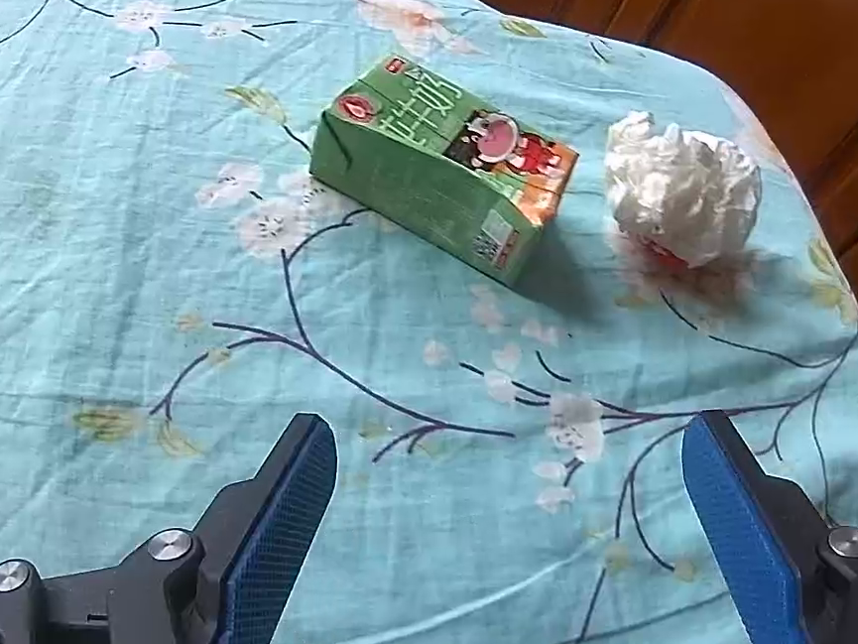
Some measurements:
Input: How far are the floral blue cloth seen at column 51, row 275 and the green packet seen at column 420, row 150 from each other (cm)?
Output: 13.7cm
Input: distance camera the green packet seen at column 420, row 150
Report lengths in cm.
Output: 20.9cm
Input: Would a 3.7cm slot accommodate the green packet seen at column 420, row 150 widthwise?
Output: No
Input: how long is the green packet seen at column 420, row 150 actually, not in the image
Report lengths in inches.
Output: 3.5in
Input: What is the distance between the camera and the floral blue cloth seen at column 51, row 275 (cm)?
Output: 17.0cm
